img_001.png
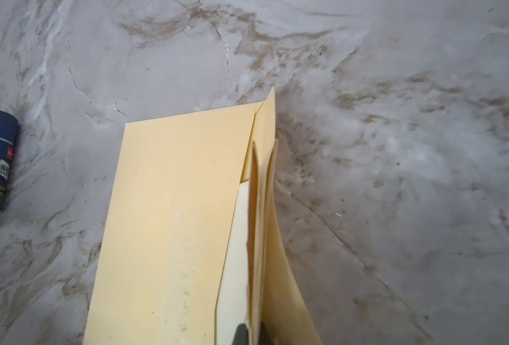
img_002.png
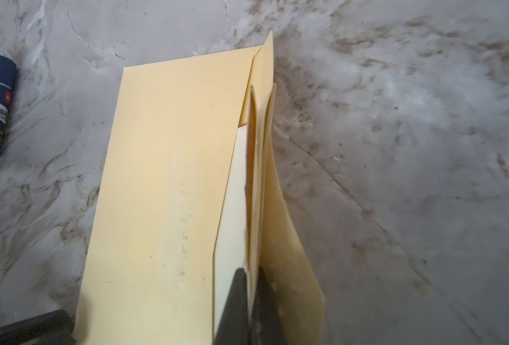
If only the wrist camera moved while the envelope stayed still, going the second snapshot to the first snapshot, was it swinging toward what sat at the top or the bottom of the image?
the top
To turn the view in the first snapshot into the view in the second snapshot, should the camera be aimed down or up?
down
